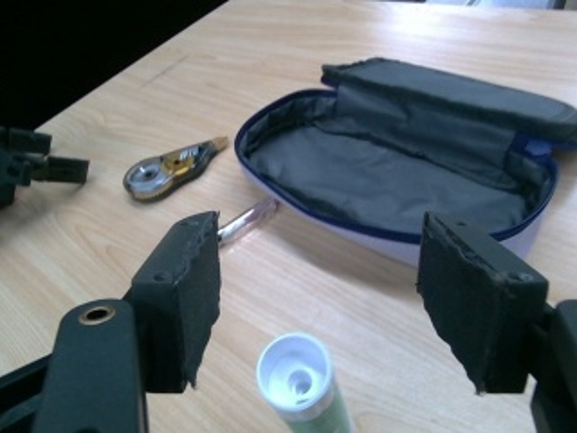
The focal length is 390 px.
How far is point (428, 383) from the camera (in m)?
0.204
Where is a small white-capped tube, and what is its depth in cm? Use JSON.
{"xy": [294, 367], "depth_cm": 13.6}
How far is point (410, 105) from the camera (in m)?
0.301
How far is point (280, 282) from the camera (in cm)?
26.4
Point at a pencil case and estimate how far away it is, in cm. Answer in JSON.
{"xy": [406, 141], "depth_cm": 31.2}
